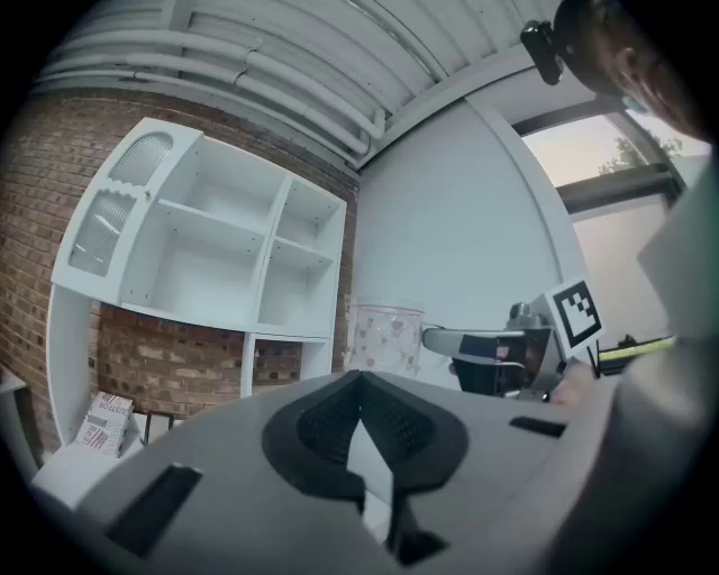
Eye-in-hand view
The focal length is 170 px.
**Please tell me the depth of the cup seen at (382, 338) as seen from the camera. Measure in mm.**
I'd estimate 160 millimeters.

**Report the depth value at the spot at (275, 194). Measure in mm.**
723 millimeters or so.

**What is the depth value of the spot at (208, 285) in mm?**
About 559 millimeters from the camera.

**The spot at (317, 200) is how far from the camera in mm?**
Roughly 762 millimeters from the viewpoint.

